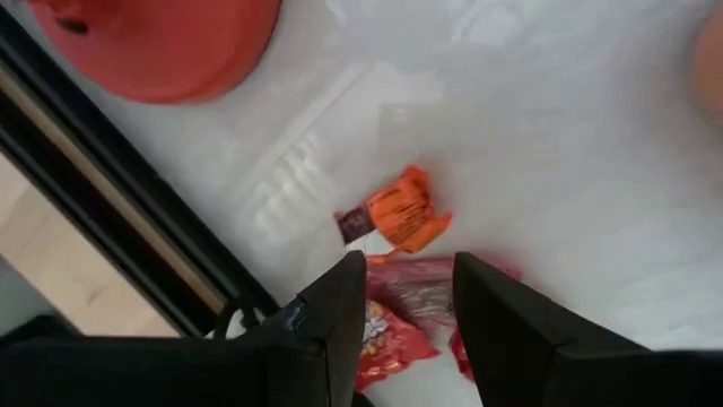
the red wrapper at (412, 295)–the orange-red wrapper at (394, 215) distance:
6.2 centimeters
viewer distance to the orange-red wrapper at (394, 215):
18.8 centimeters
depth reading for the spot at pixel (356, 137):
20.8 centimeters
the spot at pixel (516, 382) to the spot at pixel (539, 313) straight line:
1.3 centimeters
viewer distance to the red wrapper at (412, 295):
22.3 centimeters
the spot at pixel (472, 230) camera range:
20.9 centimeters
